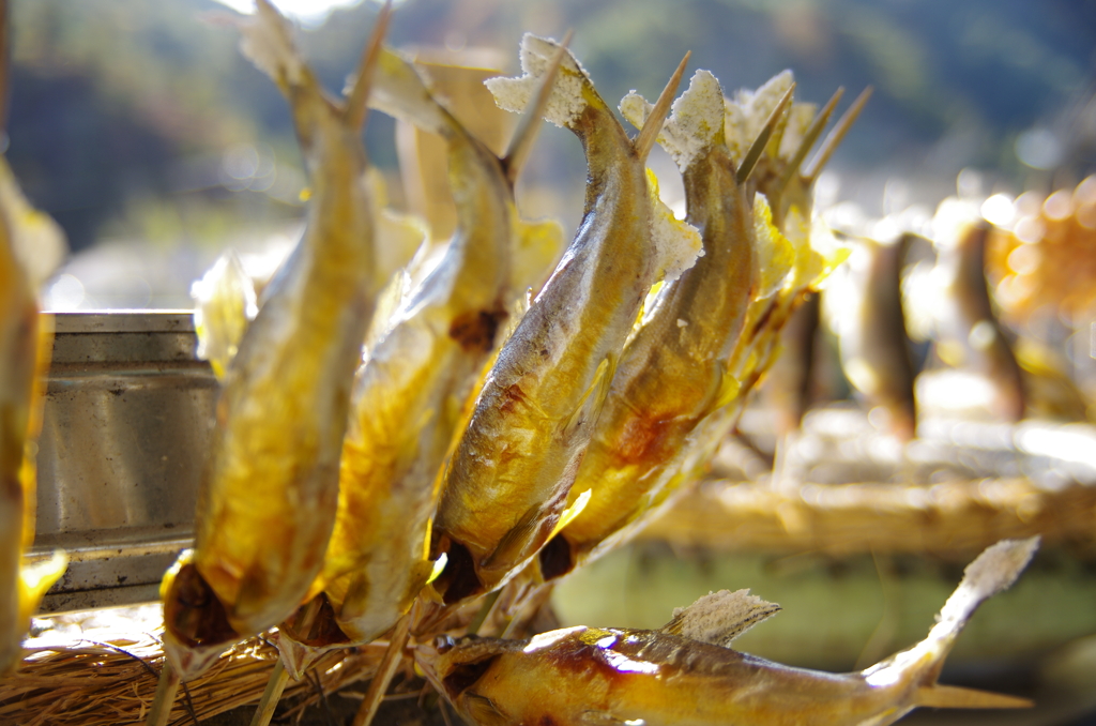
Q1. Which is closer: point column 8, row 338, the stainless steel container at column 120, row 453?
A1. I'd say point column 8, row 338.

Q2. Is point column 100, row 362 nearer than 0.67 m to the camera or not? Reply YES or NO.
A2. YES

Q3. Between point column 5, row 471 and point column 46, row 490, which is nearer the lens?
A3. Point column 5, row 471 is closer.

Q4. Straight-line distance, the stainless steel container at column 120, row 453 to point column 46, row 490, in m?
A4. The distance is about 0.024 m.

